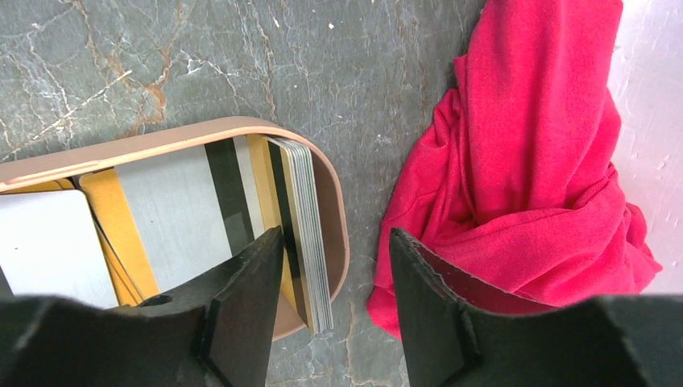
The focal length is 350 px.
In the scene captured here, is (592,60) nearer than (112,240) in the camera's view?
No

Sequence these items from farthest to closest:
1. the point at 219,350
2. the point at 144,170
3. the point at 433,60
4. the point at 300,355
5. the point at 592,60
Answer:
the point at 300,355
the point at 433,60
the point at 592,60
the point at 144,170
the point at 219,350

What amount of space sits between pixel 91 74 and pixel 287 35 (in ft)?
0.275

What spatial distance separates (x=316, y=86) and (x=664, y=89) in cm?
26.1

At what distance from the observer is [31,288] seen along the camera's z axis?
0.139 metres

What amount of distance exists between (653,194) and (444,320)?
0.284 meters

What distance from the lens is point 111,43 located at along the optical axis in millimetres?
138

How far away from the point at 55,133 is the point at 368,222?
161 millimetres

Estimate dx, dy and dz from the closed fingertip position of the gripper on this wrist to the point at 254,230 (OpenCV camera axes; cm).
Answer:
(-4.0, 0.1, 2.2)

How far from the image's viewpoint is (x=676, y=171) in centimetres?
24.7

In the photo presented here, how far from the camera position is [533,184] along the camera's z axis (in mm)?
170

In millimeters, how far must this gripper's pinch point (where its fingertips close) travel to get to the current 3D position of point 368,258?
86

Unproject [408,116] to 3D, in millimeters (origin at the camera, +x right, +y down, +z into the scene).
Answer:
(41, -46, 205)

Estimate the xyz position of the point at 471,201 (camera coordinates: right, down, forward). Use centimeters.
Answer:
(7.8, 0.4, 20.6)

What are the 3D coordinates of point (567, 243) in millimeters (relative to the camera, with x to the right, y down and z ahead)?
(101, 21, 154)

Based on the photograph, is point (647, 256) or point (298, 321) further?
point (647, 256)

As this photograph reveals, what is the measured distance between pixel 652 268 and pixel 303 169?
23.4 cm

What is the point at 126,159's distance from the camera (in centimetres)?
11.2

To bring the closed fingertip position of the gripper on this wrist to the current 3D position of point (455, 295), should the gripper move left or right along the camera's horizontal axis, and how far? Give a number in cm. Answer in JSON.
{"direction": "right", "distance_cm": 2.7}

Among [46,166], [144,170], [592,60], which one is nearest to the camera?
[46,166]

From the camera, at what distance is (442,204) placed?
0.677ft

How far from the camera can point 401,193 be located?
21.1 cm

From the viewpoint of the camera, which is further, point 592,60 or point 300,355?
point 300,355

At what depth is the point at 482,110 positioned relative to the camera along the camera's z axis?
0.180 m

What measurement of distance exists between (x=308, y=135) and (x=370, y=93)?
42 millimetres

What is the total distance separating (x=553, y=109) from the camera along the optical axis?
0.165m

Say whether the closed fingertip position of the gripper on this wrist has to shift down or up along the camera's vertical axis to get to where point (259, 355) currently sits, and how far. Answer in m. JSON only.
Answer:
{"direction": "down", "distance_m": 0.031}
